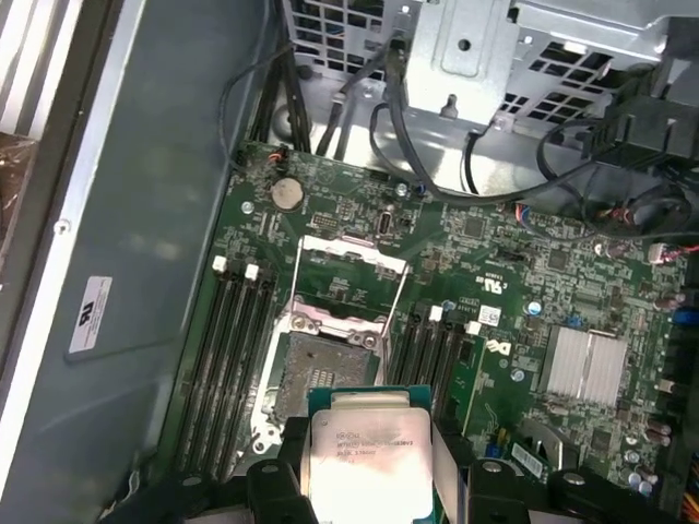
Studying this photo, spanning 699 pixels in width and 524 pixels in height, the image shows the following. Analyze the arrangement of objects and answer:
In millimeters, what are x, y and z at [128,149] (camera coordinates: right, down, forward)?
(-78, -42, 153)

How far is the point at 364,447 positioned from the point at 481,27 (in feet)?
0.638

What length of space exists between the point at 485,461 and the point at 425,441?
0.134 ft

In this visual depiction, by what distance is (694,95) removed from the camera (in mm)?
212

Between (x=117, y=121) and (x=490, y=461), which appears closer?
(x=490, y=461)

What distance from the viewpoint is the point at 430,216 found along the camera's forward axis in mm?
282

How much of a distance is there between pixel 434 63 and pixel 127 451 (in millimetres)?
263

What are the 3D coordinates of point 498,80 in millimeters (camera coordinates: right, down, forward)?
(72, -89, 204)

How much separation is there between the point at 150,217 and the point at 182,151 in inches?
1.50

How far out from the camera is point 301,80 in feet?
1.002

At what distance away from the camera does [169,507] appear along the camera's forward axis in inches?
3.72

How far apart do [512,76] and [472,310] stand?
0.143m

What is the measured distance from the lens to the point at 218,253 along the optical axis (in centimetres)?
28.0

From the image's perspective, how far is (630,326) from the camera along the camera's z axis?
0.277m

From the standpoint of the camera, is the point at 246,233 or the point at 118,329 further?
the point at 246,233

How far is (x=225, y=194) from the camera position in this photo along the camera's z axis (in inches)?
11.20

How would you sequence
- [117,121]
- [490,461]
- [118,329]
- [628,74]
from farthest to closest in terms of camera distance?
[628,74], [118,329], [117,121], [490,461]

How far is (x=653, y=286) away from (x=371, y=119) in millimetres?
213

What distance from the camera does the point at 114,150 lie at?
14.3 cm

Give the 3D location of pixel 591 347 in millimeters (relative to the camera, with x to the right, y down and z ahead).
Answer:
(153, 50, 268)

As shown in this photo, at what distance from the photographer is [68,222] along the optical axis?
0.432 feet

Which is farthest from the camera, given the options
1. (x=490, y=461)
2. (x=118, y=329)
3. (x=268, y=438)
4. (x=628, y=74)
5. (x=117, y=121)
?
(x=268, y=438)

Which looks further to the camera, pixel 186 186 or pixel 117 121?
pixel 186 186
